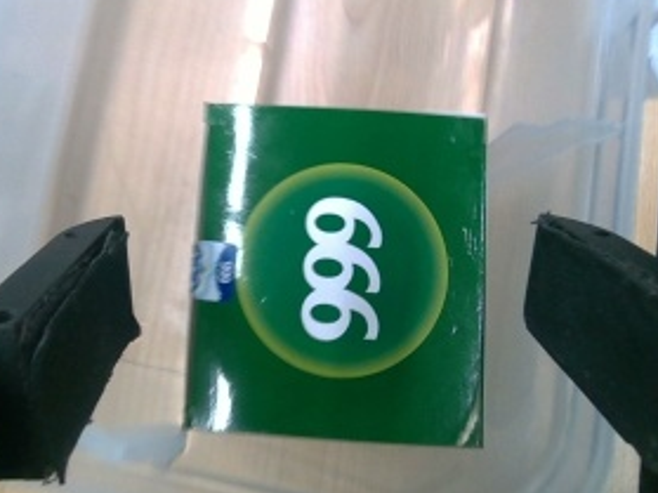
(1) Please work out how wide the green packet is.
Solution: Approximately 7.3 centimeters
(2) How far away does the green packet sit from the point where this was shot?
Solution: Approximately 12.7 centimeters
